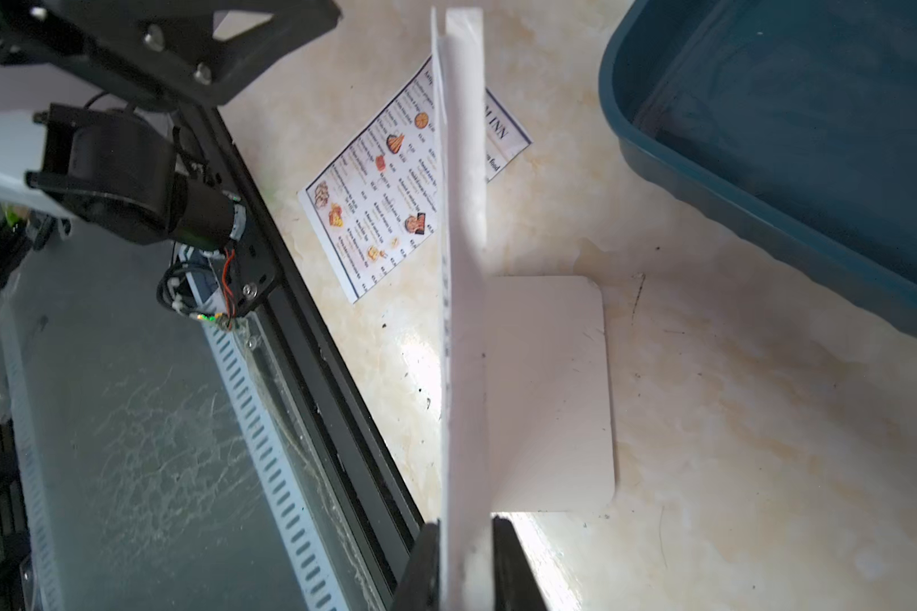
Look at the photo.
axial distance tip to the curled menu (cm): 31.8
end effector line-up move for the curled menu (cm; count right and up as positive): (-9.8, 2.4)
